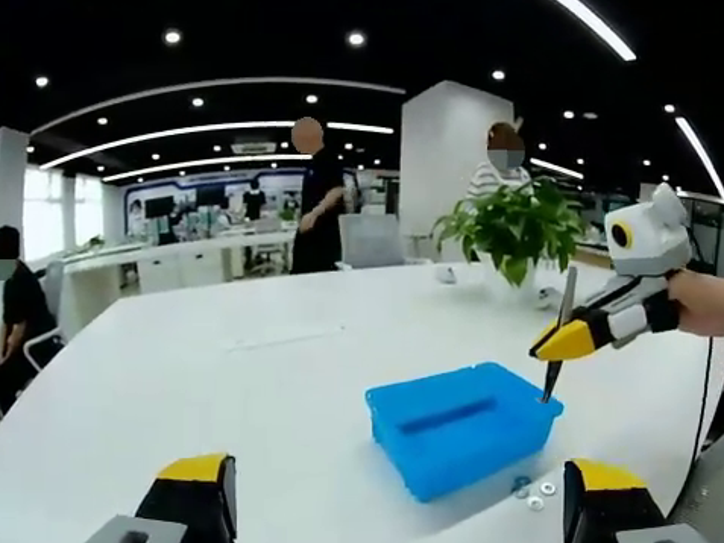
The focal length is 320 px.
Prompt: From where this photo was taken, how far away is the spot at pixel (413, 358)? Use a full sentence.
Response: By my estimate, the spot at pixel (413, 358) is 48.9 centimeters from the camera.

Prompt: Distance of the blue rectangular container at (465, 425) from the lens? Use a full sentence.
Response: Along the camera's viewing axis, the blue rectangular container at (465, 425) is 30.9 centimeters out.

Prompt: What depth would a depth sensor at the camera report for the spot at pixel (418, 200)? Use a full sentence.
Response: The spot at pixel (418, 200) is at a depth of 343.9 centimeters.

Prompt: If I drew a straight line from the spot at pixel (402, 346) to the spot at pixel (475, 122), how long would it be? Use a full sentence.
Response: The spot at pixel (475, 122) lies at a distance from the spot at pixel (402, 346) of about 313.9 centimeters.

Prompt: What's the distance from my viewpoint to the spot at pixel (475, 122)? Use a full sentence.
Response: From the viewpoint of this photo, the spot at pixel (475, 122) is 294.2 centimeters away.

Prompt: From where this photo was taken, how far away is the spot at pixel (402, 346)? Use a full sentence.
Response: Measured from the camera, the spot at pixel (402, 346) is 53.5 centimeters away.

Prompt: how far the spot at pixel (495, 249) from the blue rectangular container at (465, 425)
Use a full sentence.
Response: A straight line from the spot at pixel (495, 249) to the blue rectangular container at (465, 425) would be 50.8 centimeters long.

